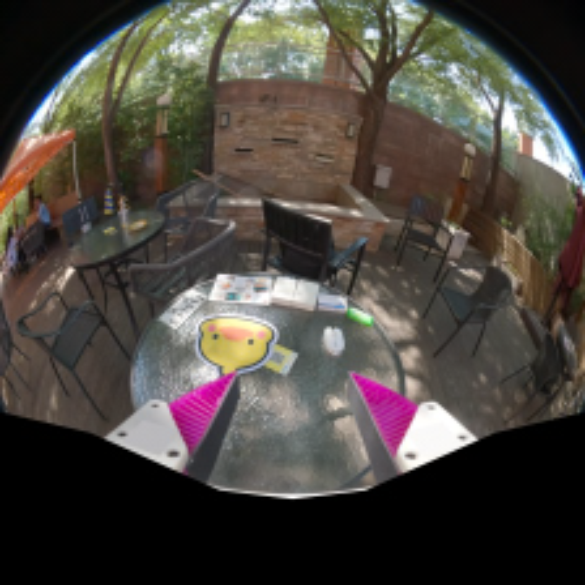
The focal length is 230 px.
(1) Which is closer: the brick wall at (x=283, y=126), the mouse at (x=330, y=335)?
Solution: mouse
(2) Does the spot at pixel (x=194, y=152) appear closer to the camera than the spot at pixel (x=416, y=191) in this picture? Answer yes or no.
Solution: Yes
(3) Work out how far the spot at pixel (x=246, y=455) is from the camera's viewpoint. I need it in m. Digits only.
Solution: 0.39
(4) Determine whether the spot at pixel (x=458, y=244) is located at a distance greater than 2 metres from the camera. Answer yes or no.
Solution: Yes
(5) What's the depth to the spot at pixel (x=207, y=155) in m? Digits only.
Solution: 3.32
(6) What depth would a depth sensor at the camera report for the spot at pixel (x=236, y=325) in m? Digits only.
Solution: 0.67
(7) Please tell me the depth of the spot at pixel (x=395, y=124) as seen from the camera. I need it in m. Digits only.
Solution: 3.20
